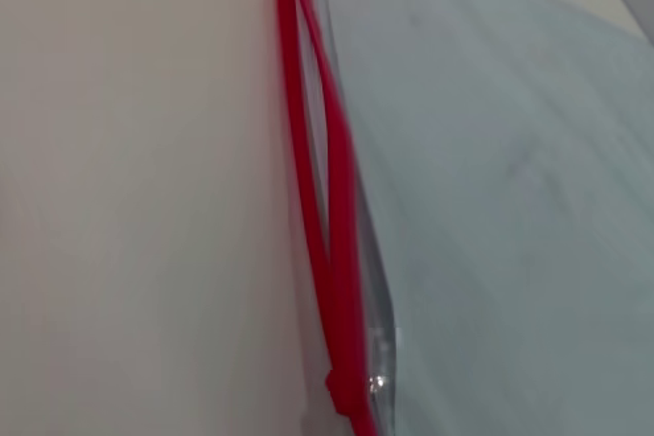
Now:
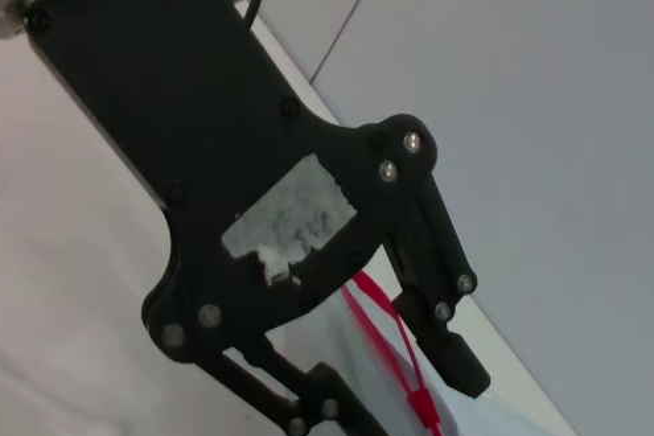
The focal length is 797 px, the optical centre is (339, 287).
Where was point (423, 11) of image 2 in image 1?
out of view
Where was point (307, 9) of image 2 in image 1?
out of view
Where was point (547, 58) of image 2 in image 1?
out of view
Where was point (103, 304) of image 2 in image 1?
out of view
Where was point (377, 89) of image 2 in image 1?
out of view
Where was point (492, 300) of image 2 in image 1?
out of view
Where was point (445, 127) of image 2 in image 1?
out of view
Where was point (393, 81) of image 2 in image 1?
out of view
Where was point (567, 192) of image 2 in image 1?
out of view
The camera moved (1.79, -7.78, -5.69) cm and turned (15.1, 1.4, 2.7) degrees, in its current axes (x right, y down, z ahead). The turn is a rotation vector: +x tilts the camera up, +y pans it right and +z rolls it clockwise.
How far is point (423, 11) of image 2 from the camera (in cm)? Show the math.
In image 1: out of view, so can't triangulate
Depth ≈ 50.4 cm
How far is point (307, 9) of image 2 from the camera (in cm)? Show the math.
In image 1: out of view, so can't triangulate
Depth ≈ 58.7 cm
